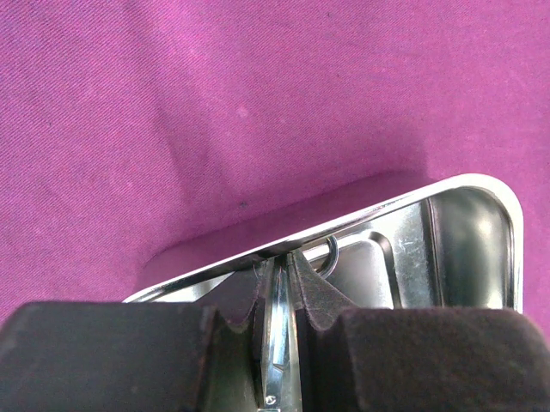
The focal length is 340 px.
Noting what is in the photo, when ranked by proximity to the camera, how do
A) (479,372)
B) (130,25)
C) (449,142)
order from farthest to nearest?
(449,142), (130,25), (479,372)

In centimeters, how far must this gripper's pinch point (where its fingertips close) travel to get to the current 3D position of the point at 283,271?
3.0

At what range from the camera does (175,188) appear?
0.434 ft

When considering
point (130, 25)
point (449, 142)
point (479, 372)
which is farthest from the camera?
point (449, 142)

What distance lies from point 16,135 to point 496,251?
0.614 feet

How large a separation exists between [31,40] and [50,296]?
0.307ft

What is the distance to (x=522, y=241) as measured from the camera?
128mm

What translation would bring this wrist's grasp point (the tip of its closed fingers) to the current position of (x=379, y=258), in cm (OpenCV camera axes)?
(5.0, 0.6, 1.6)

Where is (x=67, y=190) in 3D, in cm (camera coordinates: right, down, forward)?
(-7.9, -0.7, 12.3)

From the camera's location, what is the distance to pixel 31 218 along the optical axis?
123 millimetres

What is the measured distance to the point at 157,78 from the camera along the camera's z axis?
0.393ft

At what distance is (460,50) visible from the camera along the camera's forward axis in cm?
14.4

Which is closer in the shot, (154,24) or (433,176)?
(154,24)

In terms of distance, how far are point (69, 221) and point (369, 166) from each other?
0.407ft

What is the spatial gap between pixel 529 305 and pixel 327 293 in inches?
7.17

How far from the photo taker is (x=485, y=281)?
0.149 m

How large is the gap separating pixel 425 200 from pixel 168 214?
4.61 inches

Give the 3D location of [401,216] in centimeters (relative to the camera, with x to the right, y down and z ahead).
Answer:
(5.8, 0.4, 16.0)

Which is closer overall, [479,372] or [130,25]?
[479,372]

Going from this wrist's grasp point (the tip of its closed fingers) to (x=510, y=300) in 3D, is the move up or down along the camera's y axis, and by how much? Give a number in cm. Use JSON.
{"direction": "down", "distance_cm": 2.0}

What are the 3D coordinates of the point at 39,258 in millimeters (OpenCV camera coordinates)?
(-92, 19, 127)

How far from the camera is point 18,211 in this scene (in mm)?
121

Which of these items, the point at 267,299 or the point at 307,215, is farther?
the point at 307,215

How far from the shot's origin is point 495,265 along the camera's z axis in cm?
14.1

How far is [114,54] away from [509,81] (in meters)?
0.168

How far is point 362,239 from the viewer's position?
0.159 meters

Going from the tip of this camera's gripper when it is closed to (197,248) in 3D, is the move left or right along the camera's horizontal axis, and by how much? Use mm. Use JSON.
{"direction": "left", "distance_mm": 31}
